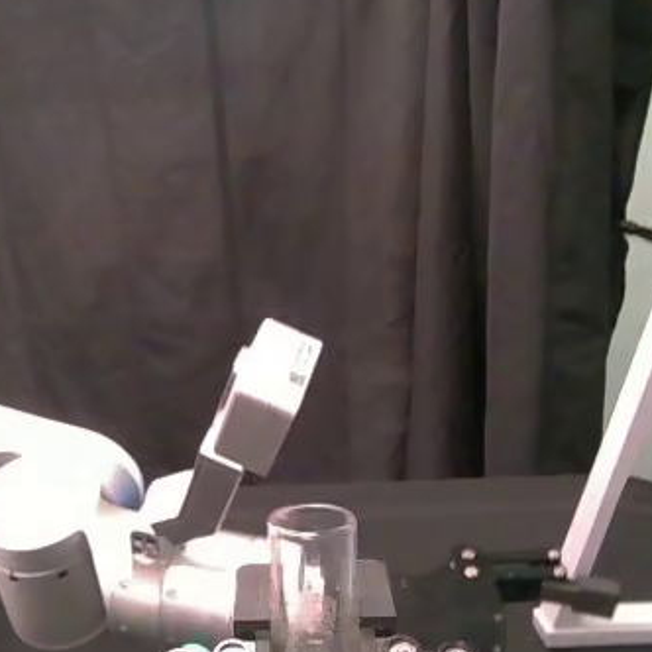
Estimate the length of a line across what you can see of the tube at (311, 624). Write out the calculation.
Actual size ≈ 1.7 cm
Edges: (272, 625), (360, 623)
Size in the image = √((360 − 272)² + (625 − 623)²) = 88 px
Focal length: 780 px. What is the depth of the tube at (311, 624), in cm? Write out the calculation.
Distance from the camera = focal length × actual size ÷ size in the image = 780 × 1.7 ÷ 88 = 15.1 cm
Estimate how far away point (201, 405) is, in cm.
125.9
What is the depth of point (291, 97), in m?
1.128
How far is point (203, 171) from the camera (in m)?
1.168
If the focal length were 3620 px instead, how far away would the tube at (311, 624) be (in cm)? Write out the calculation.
Distance from the camera = focal length × actual size ÷ size in the image = 3620 × 1.7 ÷ 88 = 69.9 cm
